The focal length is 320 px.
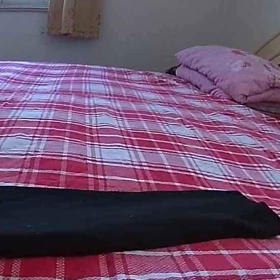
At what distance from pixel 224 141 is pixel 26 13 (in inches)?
76.59

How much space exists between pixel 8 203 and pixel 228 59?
3.730 feet

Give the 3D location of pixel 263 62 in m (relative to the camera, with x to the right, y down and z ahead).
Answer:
(0.516, -0.346, 1.229)

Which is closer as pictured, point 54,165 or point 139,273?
point 139,273

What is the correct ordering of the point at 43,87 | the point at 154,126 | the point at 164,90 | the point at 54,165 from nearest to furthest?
the point at 54,165
the point at 154,126
the point at 43,87
the point at 164,90

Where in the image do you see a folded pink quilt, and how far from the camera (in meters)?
(242, 75), 1.137 meters

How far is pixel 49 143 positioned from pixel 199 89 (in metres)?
0.939

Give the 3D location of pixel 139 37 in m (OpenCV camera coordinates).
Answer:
(0.016, -0.769, 2.243)

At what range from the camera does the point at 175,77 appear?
1508mm

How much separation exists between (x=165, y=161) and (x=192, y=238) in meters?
0.222

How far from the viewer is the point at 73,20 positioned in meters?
2.023

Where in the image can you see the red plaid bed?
(94, 121)

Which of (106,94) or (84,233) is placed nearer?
(84,233)

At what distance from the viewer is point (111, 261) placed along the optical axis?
0.263 m

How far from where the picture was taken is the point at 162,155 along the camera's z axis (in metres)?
0.543

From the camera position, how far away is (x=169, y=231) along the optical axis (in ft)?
1.016

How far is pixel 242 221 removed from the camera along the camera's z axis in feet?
1.148

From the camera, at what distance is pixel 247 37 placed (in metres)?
1.929

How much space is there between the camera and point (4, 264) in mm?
238
